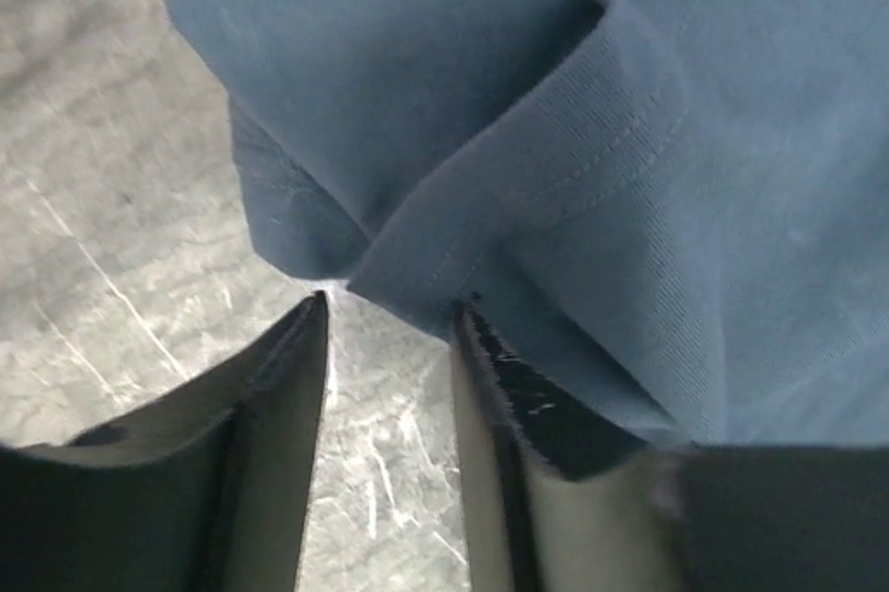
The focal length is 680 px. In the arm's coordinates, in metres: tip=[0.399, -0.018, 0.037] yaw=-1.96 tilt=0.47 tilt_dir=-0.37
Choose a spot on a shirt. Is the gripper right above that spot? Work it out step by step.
Shirt: pixel (556, 75)
Where the gripper would land: (388, 314)
Error right in the picture ≈ 0.031 m
Error up in the picture ≈ 0.054 m
Picture right, in the arm's axes = (cos(yaw), sin(yaw)) = (cos(-1.96), sin(-1.96)) = (-0.379, -0.925)
Picture up, in the arm's axes = (-sin(yaw), cos(yaw)) = (0.925, -0.379)
Move = error right × picture right + error up × picture up = 0.031 × (-0.379, -0.925) + 0.054 × (0.925, -0.379) = (0.038, -0.049) m
Target = tip + move = (0.399, -0.018) + (0.038, -0.049) = (0.437, -0.067) m
Length of the move = √(0.038² + (-0.049)²) = 0.062 m
Lined up (within 0.02 m)? 0.062 ≥ 0.02, so no
